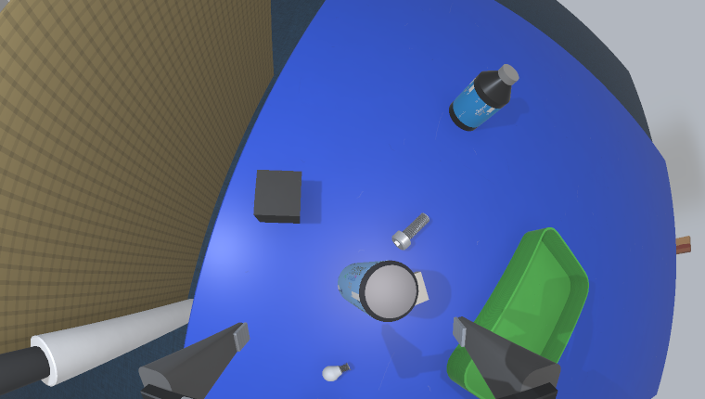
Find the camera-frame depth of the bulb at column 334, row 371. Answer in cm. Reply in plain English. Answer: 29.2 centimeters, roughly.
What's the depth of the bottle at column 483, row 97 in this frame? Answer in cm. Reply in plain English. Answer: Somewhere near 35.4 centimeters.
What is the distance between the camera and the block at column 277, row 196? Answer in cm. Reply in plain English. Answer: Its depth is about 29.8 centimeters.
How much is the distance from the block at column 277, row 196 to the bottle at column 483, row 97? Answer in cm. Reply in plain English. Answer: They're about 31.7 centimeters apart.
